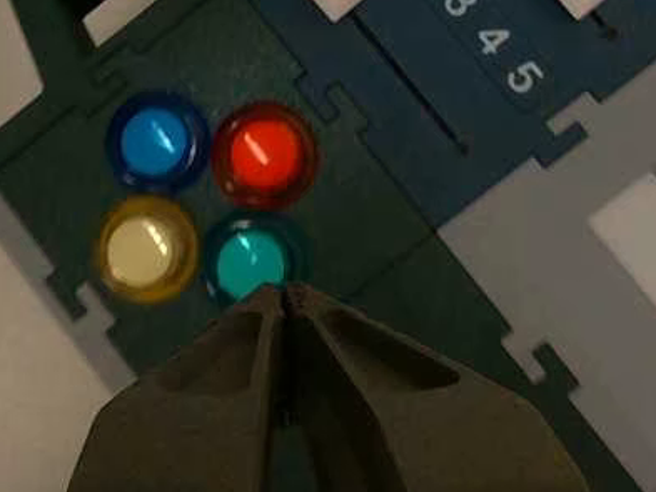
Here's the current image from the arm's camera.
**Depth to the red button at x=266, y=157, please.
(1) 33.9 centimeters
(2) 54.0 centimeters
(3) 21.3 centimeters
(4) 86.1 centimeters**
(3) 21.3 centimeters

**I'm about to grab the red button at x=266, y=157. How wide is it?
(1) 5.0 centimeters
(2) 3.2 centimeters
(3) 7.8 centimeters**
(2) 3.2 centimeters

